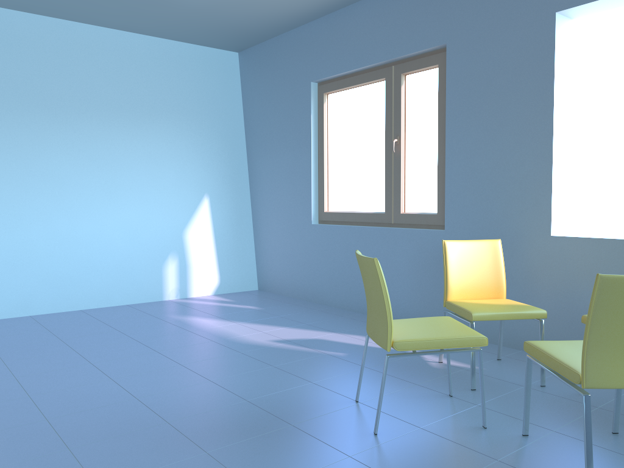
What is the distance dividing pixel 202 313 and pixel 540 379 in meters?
2.71

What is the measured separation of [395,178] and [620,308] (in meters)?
2.59

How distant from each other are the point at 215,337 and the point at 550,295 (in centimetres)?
214

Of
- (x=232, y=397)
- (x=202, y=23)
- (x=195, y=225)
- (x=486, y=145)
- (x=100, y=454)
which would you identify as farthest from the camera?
(x=195, y=225)

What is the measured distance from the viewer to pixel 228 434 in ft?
7.04

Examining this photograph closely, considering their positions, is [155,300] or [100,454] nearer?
[100,454]

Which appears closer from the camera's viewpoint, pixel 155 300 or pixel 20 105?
pixel 20 105

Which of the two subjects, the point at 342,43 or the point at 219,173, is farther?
the point at 219,173

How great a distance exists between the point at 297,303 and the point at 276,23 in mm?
2506

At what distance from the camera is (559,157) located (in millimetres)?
3144

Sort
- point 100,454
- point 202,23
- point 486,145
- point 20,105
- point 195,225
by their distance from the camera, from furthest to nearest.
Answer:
point 195,225 > point 202,23 > point 20,105 > point 486,145 > point 100,454

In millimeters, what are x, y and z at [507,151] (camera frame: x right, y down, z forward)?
(1204, -507, 3320)

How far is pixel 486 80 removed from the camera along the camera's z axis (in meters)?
3.42

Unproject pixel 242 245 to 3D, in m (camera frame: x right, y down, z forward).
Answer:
(-0.72, 0.12, 5.57)

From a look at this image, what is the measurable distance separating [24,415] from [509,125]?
3.01 meters

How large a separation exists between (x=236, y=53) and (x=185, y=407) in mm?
4270

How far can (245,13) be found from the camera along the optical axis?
455cm

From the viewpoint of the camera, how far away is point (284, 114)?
513 centimetres

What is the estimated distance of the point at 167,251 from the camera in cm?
506

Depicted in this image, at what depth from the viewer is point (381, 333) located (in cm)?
217

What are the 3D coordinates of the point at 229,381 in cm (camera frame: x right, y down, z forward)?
(-42, 76, 277)

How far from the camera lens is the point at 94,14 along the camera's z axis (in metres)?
4.56

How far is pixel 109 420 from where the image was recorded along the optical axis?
2.28 meters
